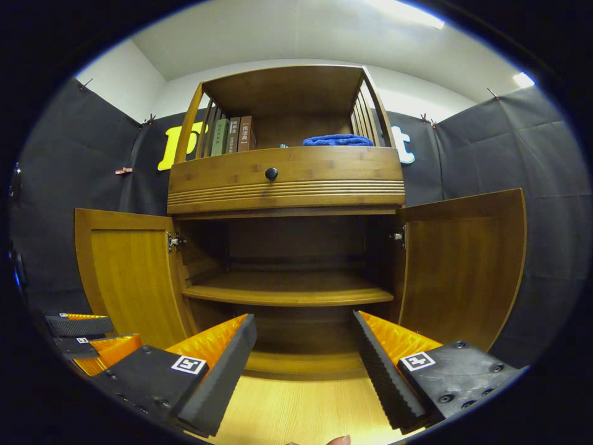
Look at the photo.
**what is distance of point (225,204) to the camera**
38.7 centimeters.

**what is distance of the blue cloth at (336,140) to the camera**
45.6 centimeters.

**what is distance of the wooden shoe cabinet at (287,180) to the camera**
38.1 centimeters.

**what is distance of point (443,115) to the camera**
95.3 centimeters.

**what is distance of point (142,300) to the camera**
26.3 centimeters.

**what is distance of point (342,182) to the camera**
37.1 centimeters.

